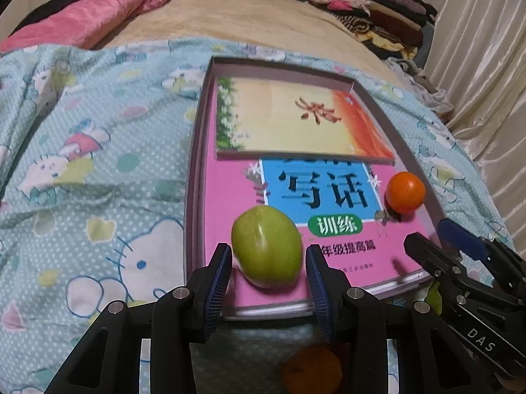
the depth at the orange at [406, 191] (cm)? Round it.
18 centimeters.
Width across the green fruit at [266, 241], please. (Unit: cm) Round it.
Around 3 centimeters across.
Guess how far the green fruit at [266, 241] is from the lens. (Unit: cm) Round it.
It's roughly 10 centimeters from the lens.
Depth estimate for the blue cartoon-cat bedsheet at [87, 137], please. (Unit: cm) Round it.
16 centimeters, roughly.
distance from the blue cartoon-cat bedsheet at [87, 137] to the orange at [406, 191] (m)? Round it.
Around 0.31 meters, point to point.
